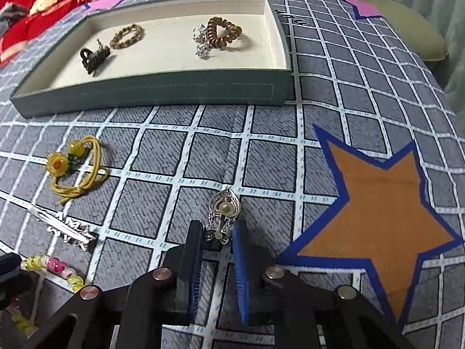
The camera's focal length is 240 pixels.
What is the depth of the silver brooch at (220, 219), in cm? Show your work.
True size ≈ 3.2 cm
Edges: (216, 239), (229, 188)
Size in pixels = √((229 - 216)² + (239 - 188)²) = 53 px
Depth = focal length · true size / size in pixels = 240 · 3.2 / 53 = 14.5 cm
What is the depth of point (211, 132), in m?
0.170
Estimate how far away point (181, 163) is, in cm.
16.0
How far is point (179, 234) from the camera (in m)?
0.133
